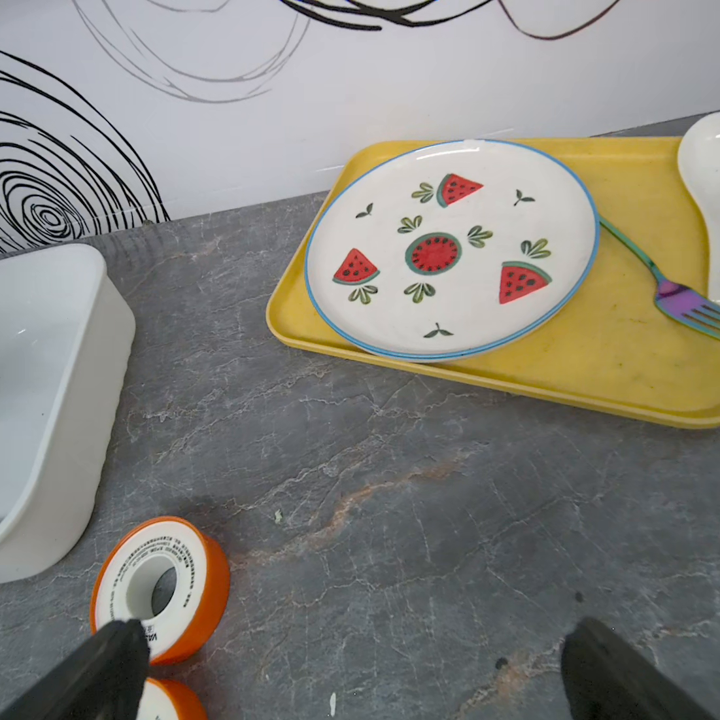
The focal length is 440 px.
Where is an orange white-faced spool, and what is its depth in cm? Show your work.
Position in the image: (163, 546)
Opposite edges: (107, 559), (220, 618)
Span in pixels = √((220 - 107)² + (618 - 559)²) = 127 px
True span ≈ 7.4 cm
Distance from the camera = focal length · true span / span in pixels = 440 · 7.4 / 127 = 25.6 cm
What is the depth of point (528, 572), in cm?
21.9
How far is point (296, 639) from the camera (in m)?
0.231
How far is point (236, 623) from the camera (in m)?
0.244
